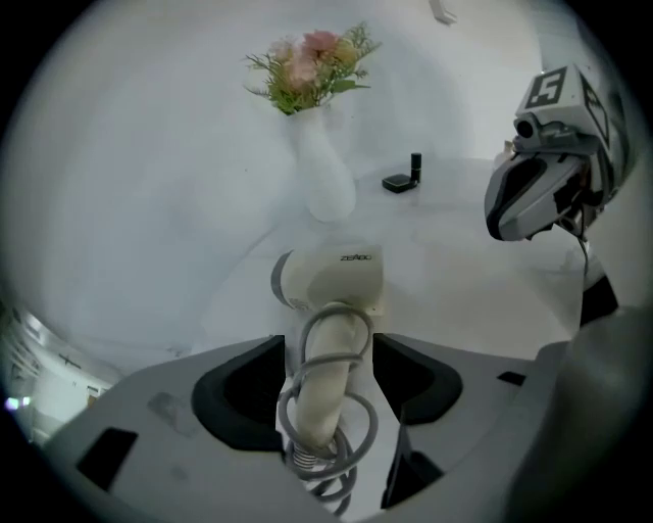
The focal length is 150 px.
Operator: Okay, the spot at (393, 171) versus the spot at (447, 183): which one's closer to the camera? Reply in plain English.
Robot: Weighing the spot at (393, 171) against the spot at (447, 183) for camera distance, the nearer is the spot at (447, 183).
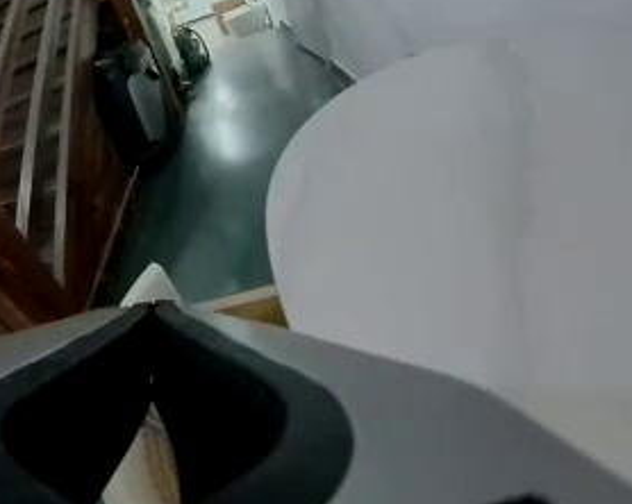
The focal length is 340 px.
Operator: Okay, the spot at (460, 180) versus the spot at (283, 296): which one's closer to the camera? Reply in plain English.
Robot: Weighing the spot at (460, 180) against the spot at (283, 296) for camera distance, the nearer is the spot at (283, 296).
